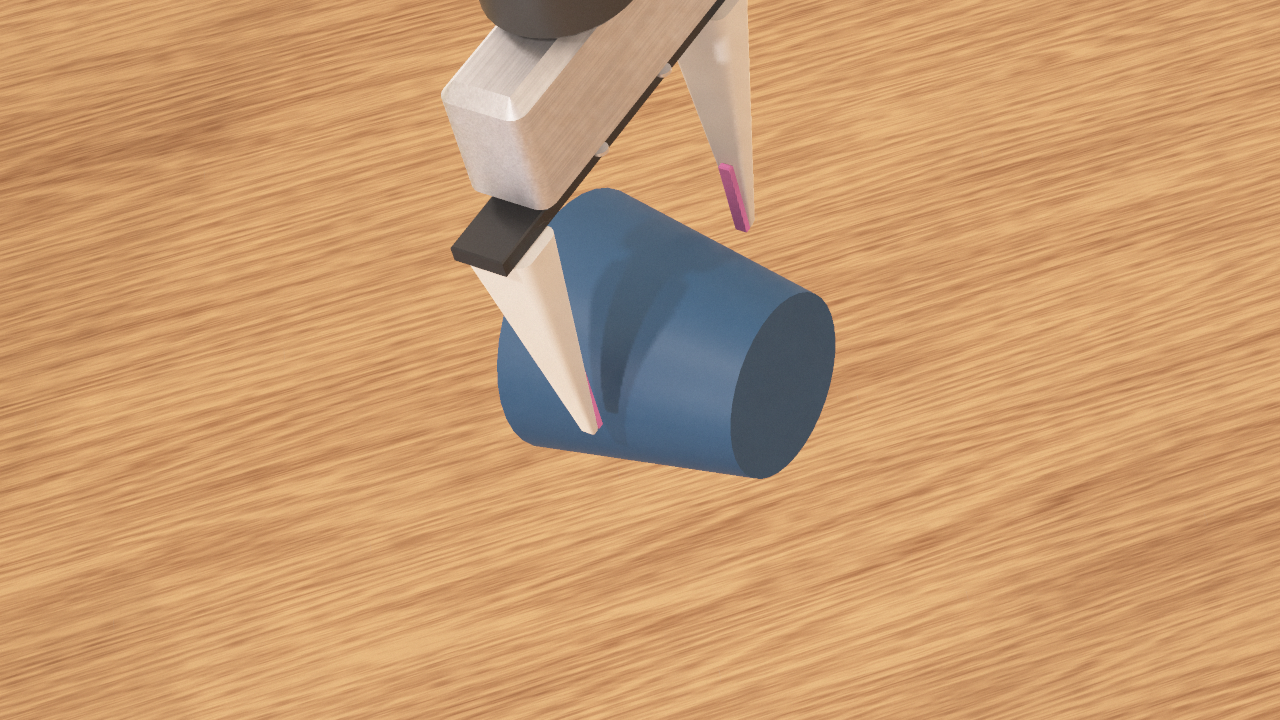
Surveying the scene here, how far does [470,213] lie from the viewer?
247.9cm

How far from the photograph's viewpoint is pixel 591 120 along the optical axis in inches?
43.35

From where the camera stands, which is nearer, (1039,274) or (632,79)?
(632,79)

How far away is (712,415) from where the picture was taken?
1.168 m

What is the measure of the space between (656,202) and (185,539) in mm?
388

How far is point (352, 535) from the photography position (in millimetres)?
2318

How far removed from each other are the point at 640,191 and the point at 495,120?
1421 mm

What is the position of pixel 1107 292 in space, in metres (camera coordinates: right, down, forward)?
(0.291, -0.042, 2.452)

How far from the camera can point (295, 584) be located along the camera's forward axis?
229.4cm

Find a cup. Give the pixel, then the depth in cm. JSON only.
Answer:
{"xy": [675, 347], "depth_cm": 117.0}

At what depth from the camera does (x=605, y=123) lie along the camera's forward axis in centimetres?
110.8

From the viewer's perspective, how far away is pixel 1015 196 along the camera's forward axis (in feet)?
8.204

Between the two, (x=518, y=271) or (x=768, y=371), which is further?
(x=768, y=371)

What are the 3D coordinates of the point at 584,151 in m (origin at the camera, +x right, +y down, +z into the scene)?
(-0.016, -0.058, 1.102)

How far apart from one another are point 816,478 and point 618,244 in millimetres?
1174

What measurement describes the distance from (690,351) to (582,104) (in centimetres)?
10.5

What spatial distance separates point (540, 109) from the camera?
1.077 metres

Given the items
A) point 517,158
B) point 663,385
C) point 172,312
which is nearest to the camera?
point 517,158
